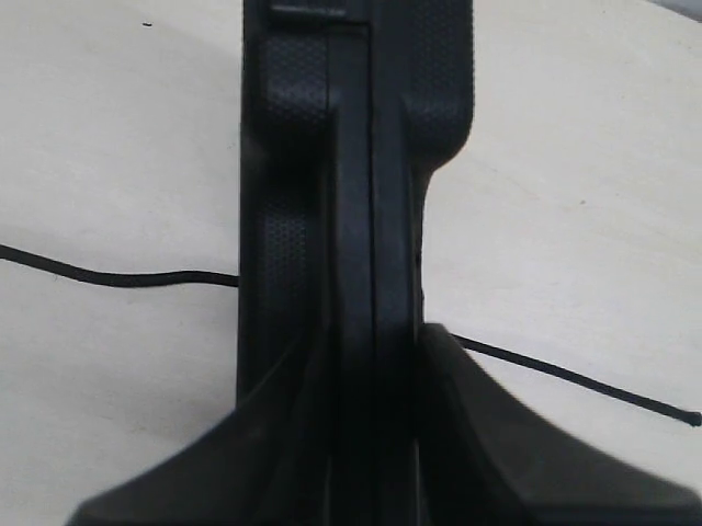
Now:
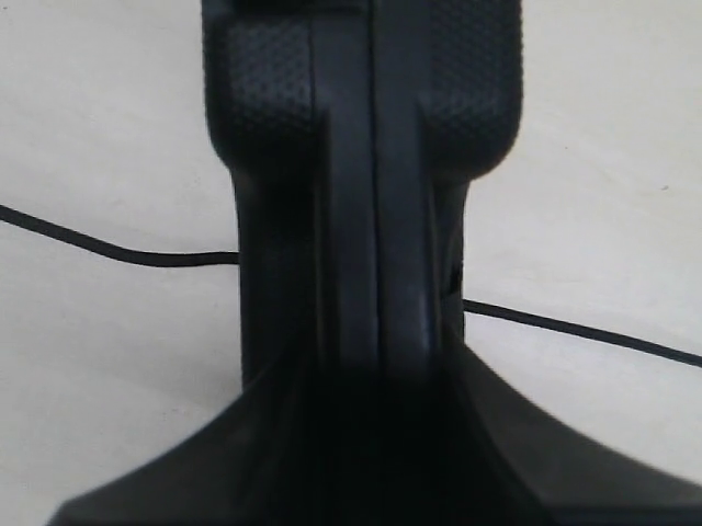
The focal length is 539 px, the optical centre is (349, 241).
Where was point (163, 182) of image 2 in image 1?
[128, 208]
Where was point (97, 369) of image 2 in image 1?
[64, 391]
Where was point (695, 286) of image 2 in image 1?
[615, 289]
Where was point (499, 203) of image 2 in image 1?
[440, 220]
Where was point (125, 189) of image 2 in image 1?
[90, 216]
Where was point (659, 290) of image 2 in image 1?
[584, 294]
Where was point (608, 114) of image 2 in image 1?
[530, 140]
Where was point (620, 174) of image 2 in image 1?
[543, 192]
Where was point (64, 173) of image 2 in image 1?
[30, 203]
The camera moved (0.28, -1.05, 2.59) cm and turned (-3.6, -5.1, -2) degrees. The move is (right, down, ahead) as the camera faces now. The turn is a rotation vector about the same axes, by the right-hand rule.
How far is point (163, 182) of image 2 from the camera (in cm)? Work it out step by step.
Match in image 1: (128, 208)
Lens distortion: small
Without the rotation = (128, 208) rotated by (3.6, 5.1, 2) degrees = (183, 169)
Shift in x = 183 - 163 = 20 px
Pixels from centre = 183 - 349 = -166 px
Depth = (focal length * move right - pixels from centre * move ahead) / shift = (539 * 0.28 - (-166) * 2.59) / 20 = (150.92 - (-429.94)) / 20 = 580.86 / 20 = 29.0 cm
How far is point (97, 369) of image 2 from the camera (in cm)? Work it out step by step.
Match in image 1: (64, 391)
Lens distortion: small
Without the rotation = (64, 391) rotated by (3.6, 5.1, 2) degrees = (122, 341)
Shift in y = 341 - 369 = -28 px
Pixels from centre = 341 - 241 = 100 px
Depth = (focal length * move down - pixels from centre * move ahead) / shift = (539 * (-1.05) - 100 * 2.59) / (-28) = (-565.95 - 259) / (-28) = -824.95 / (-28) = 29.5 cm
